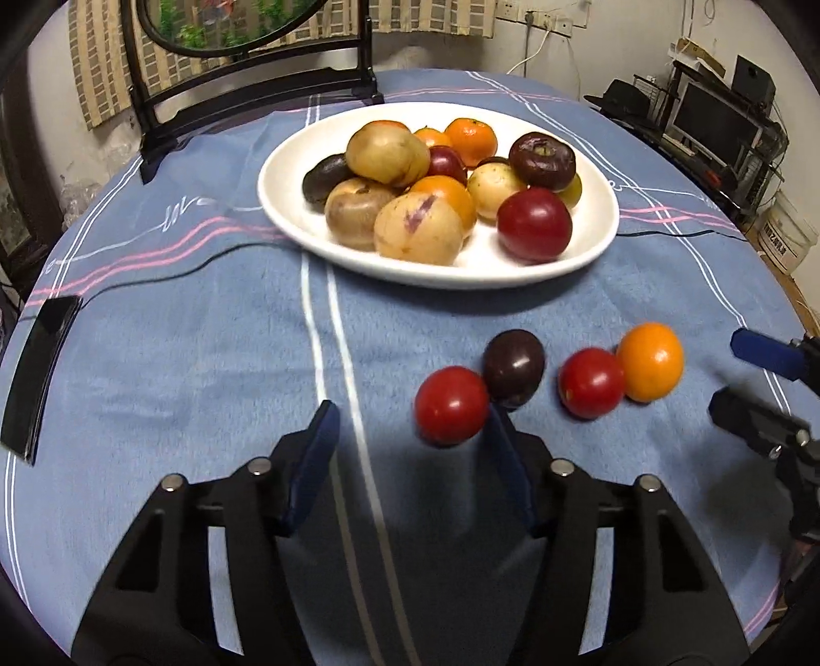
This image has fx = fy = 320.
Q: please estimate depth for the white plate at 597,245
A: ~14.0 cm
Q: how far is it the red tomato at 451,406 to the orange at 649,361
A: ~9.1 cm
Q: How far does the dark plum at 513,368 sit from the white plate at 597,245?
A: ~8.9 cm
